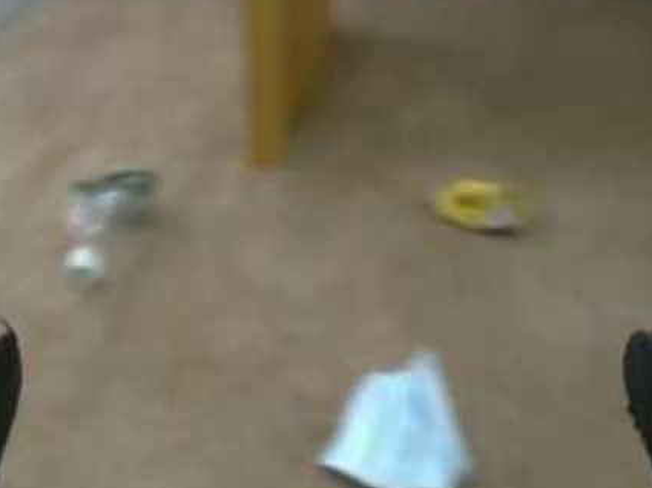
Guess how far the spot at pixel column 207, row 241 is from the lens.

About 83.0 cm.

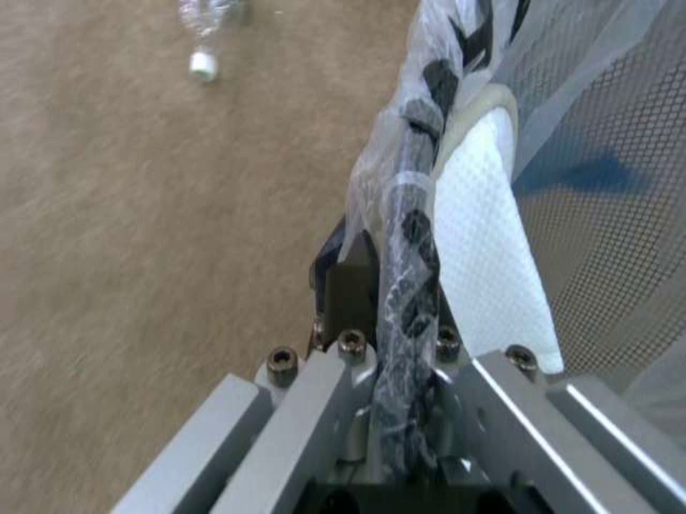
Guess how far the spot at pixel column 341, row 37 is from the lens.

About 54.7 cm.

